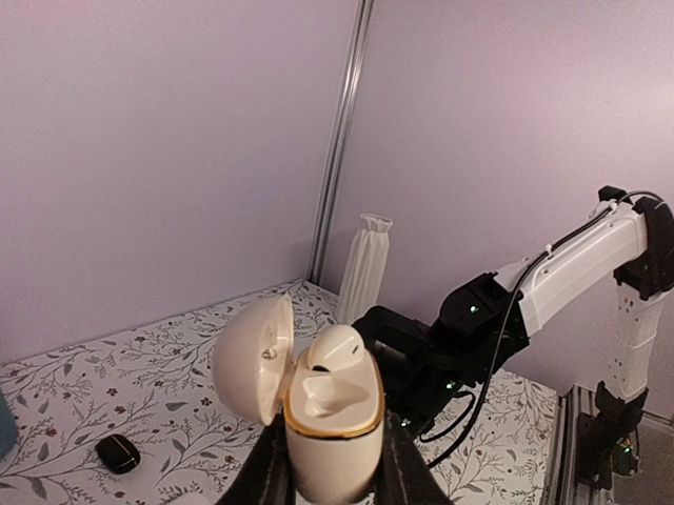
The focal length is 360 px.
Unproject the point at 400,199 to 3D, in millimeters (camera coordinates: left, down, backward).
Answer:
(-160, -115, -843)

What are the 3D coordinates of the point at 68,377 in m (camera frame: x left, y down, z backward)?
(0.397, 0.195, -0.414)

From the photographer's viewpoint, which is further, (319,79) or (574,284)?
(319,79)

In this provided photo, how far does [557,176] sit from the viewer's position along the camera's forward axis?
631 mm

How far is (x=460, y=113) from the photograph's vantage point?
72.7 cm

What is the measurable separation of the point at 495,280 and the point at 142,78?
0.55m

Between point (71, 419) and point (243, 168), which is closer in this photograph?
point (71, 419)

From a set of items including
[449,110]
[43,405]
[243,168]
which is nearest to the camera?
[43,405]

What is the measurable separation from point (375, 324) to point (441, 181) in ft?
1.84

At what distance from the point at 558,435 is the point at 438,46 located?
848 millimetres

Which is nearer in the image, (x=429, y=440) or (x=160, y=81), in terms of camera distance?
(x=429, y=440)

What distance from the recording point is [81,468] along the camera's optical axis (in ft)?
0.95

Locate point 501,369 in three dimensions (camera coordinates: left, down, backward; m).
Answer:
(-0.361, 0.262, -0.683)

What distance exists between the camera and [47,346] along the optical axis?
0.44 m

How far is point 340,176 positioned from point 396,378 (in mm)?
699

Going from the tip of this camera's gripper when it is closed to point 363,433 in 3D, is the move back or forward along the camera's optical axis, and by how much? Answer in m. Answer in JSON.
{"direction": "back", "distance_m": 0.028}

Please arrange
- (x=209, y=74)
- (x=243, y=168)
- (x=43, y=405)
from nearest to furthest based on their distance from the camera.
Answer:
(x=43, y=405) < (x=209, y=74) < (x=243, y=168)

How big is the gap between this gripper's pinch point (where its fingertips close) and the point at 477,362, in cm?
24.3

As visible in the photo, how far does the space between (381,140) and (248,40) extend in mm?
404

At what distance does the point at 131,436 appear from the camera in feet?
1.19

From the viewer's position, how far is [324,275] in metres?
1.00

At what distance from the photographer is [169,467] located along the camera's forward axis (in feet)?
1.11

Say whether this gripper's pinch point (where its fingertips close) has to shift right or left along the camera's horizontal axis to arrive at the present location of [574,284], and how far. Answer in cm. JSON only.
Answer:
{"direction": "right", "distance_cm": 23.0}

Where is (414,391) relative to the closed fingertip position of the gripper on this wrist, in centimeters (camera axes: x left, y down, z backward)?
(-7.6, 8.4, -22.1)

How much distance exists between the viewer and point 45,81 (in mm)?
338

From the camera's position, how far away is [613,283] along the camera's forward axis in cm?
58.3

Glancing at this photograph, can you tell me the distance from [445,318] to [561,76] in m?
0.62
